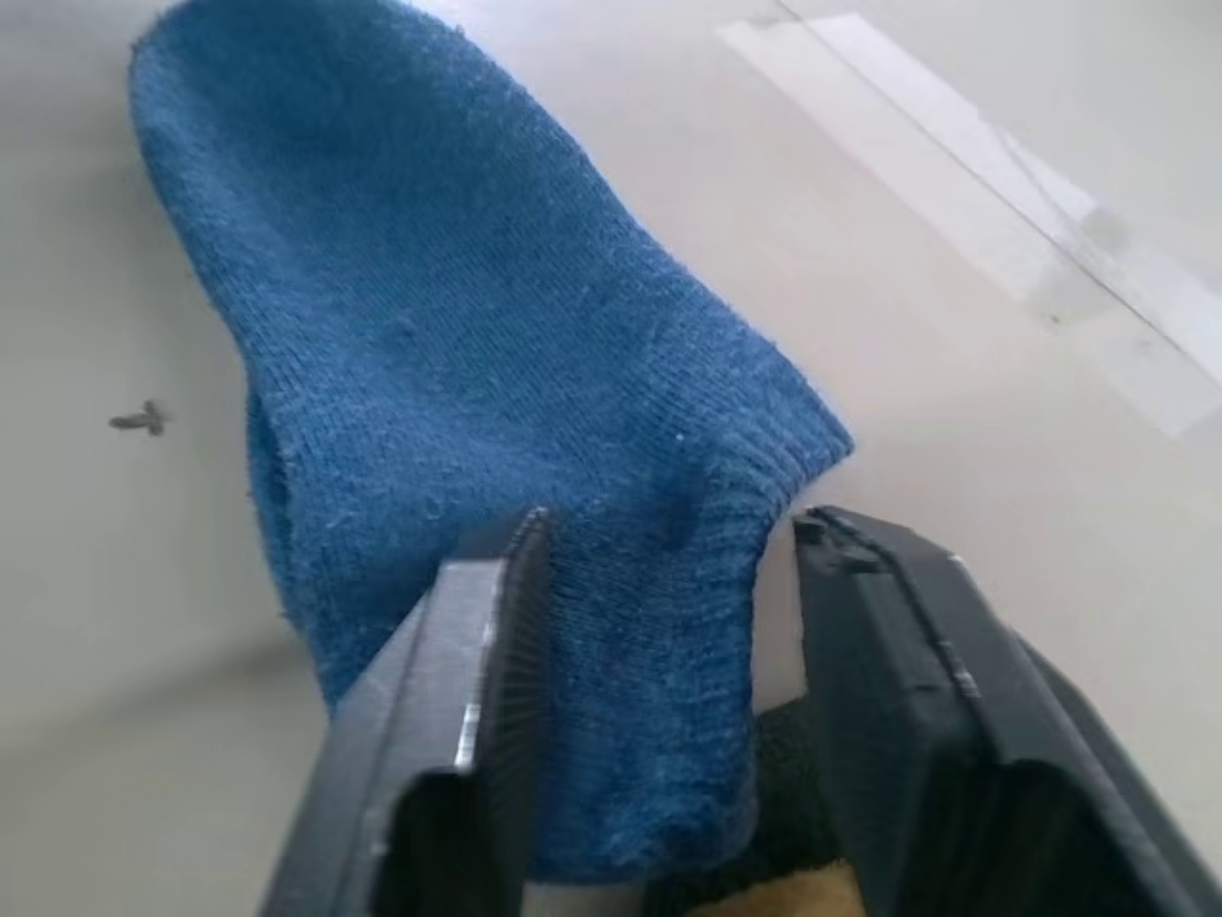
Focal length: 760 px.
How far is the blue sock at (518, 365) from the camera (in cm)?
12.0
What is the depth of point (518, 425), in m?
0.113
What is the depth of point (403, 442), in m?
0.104
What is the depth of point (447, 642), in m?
0.068
